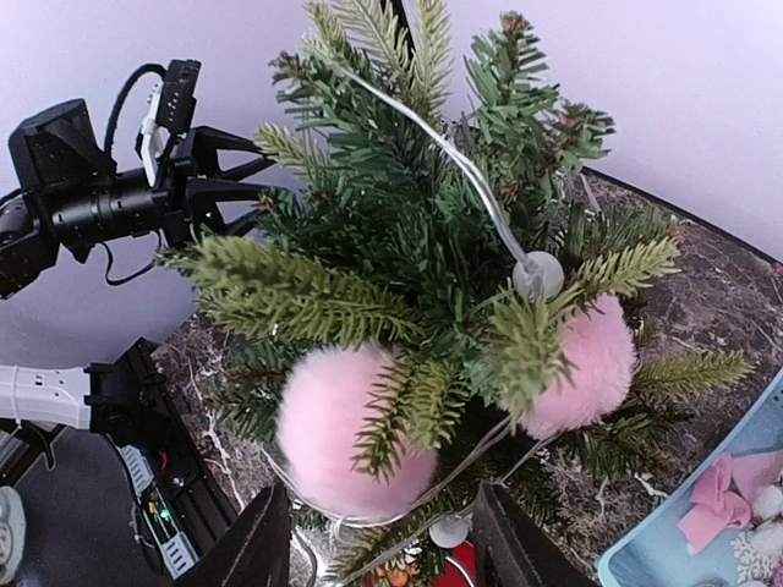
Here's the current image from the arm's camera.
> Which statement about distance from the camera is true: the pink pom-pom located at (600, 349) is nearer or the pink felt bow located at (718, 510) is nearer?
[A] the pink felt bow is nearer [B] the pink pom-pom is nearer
B
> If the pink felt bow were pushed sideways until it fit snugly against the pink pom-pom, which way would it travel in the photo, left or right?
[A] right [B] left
B
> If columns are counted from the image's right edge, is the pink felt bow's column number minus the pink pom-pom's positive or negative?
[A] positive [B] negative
B
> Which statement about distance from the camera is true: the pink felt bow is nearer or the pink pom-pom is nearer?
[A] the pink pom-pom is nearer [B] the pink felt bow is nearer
A
